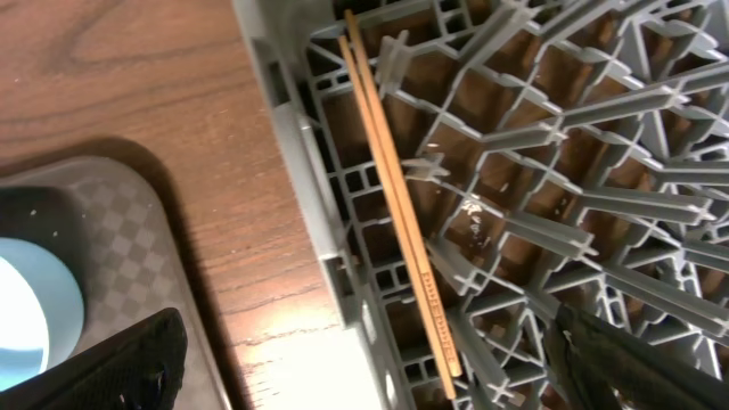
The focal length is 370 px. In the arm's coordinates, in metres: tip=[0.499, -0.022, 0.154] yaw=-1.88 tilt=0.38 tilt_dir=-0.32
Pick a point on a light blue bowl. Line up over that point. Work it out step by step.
Light blue bowl: pixel (41, 302)
Where the gripper would land: (360, 246)
Error right in the image ≈ -0.187 m
Error up in the image ≈ -0.029 m
Image right, in the arm's axes = (cos(yaw), sin(yaw)) = (cos(-1.88), sin(-1.88)) = (-0.304, -0.953)
Image up, in the arm's axes = (-sin(yaw), cos(yaw)) = (0.953, -0.304)
Move = error right × image right + error up × image up = -0.187 × (-0.304, -0.953) + (-0.029) × (0.953, -0.304) = (0.029, 0.187) m
Goal = tip + move = (0.499, -0.022) + (0.029, 0.187) = (0.528, 0.165) m
Length of the move = √(0.029² + 0.187²) = 0.189 m
Lined up already (within 0.02 m)? 0.189 ≥ 0.02, so no
